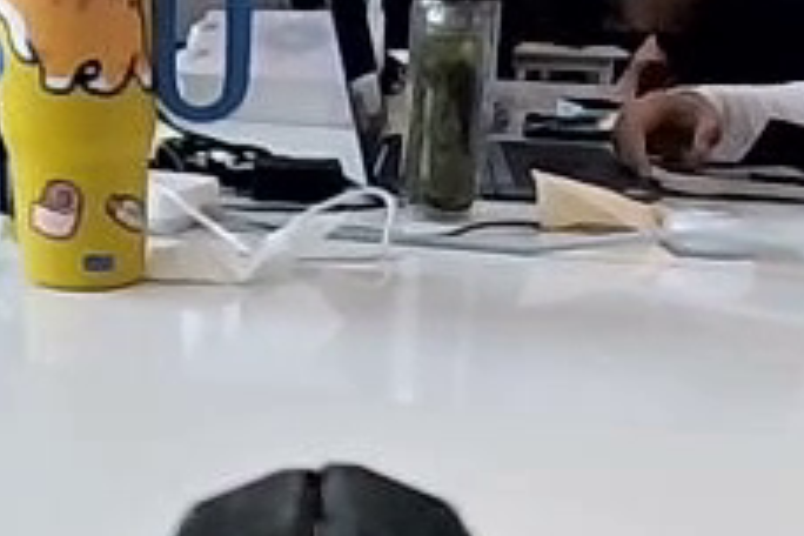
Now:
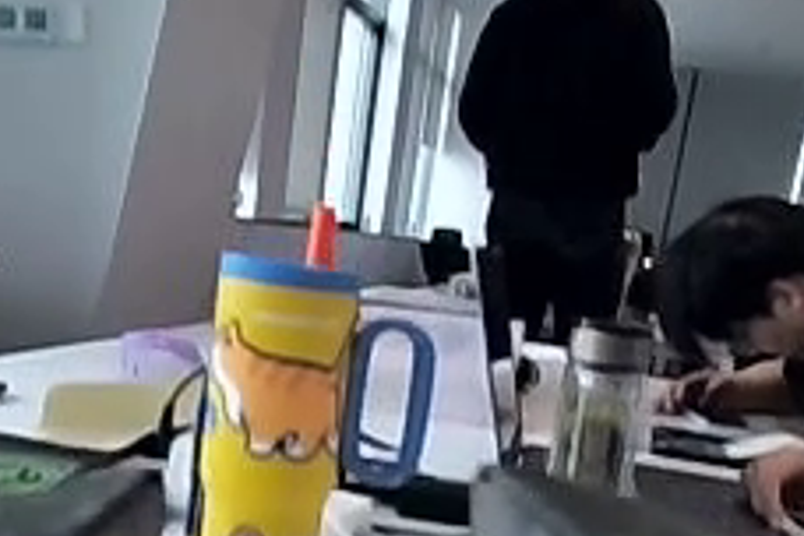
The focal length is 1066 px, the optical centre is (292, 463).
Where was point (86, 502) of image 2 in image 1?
on the gripper
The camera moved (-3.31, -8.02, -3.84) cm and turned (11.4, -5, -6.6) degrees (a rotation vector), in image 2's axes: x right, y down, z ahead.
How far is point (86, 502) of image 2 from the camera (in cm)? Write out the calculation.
In image 1: it moves with the camera, so can't triangulate
Depth ≈ 8.3 cm
